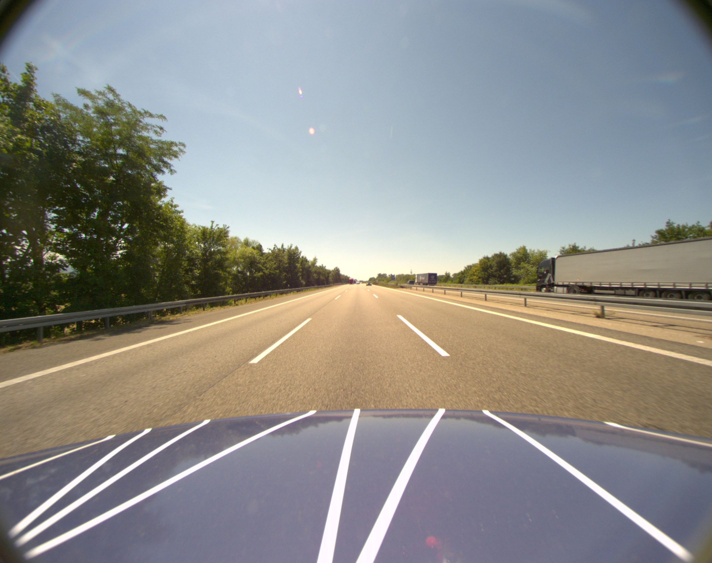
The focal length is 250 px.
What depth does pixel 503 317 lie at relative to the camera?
982 cm

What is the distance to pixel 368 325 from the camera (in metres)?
9.08

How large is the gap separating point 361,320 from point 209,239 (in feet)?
60.8

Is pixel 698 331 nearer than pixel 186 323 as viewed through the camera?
Yes

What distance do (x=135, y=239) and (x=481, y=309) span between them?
1941 centimetres

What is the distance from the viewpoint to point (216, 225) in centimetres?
2210

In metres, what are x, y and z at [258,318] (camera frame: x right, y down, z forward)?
(-4.75, 1.64, 12.00)

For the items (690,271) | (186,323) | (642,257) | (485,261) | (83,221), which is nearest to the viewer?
(186,323)

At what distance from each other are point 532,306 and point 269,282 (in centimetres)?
3247

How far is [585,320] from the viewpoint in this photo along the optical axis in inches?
343

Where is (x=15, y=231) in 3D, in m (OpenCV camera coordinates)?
(-12.57, -1.95, 9.20)

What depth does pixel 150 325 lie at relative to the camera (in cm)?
1071

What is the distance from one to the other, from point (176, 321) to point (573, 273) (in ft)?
102

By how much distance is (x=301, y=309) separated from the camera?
50.7 ft

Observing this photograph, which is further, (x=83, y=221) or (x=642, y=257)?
(x=642, y=257)

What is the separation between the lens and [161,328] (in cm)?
1003

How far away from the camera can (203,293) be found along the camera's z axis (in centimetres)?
2320

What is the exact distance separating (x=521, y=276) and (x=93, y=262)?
63.1 m

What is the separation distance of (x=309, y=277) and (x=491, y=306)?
203 feet

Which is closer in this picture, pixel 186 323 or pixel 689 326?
pixel 689 326

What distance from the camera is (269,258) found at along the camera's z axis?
38.8 metres

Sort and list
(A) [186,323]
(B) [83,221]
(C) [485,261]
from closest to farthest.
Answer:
(A) [186,323] → (B) [83,221] → (C) [485,261]

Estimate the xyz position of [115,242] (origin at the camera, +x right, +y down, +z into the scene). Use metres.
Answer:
(-12.94, -2.26, 13.37)
